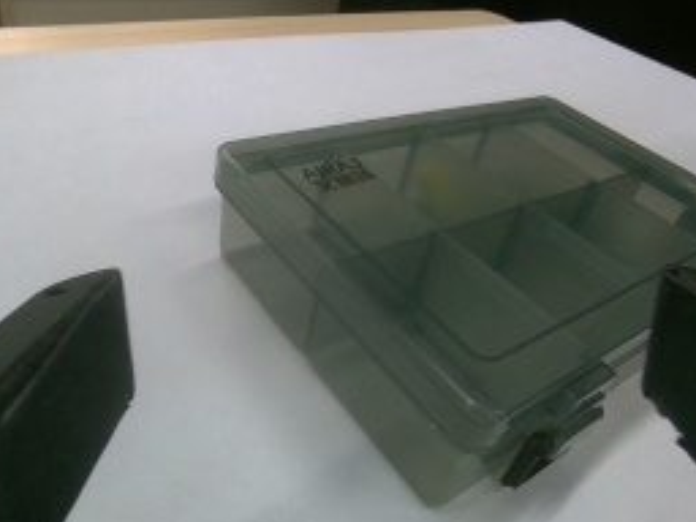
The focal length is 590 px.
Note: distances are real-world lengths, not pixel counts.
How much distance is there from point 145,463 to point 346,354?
6.4cm

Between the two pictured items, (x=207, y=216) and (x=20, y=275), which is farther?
(x=207, y=216)

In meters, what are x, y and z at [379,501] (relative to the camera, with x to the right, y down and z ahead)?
(0.009, 0.067, 0.164)

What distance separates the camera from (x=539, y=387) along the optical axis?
144 millimetres

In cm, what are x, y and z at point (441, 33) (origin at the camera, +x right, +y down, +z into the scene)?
(8.4, -20.5, 53.4)

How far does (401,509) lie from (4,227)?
0.574 feet

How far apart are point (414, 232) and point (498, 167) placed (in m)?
0.09

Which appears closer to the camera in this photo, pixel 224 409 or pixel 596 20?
pixel 224 409

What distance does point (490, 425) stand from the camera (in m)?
0.14

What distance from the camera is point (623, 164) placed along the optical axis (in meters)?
0.28

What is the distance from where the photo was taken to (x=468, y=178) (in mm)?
242

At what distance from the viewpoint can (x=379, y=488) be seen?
16.7cm

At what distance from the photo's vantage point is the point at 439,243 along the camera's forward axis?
19.6cm

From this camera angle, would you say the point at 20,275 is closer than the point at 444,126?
Yes

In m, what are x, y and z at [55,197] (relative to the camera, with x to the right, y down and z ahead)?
(-0.121, -0.026, 0.239)

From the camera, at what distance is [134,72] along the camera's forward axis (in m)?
0.34

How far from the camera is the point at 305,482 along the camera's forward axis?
0.16 meters

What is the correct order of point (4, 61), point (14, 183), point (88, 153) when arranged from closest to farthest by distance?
point (14, 183) < point (88, 153) < point (4, 61)

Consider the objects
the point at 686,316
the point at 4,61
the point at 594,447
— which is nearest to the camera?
the point at 686,316

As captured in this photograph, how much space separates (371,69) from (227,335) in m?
0.29

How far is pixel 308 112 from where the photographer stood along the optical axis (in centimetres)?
34.9

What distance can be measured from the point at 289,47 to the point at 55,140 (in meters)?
0.21

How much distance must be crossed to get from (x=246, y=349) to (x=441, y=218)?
0.272ft
